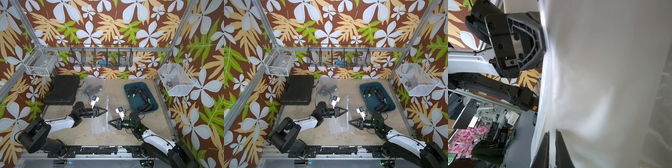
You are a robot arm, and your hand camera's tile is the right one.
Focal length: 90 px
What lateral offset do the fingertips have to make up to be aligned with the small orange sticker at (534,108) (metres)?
I'd say 0.083 m to the left.
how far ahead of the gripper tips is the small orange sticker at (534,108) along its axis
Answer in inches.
Close to 11.7 in.
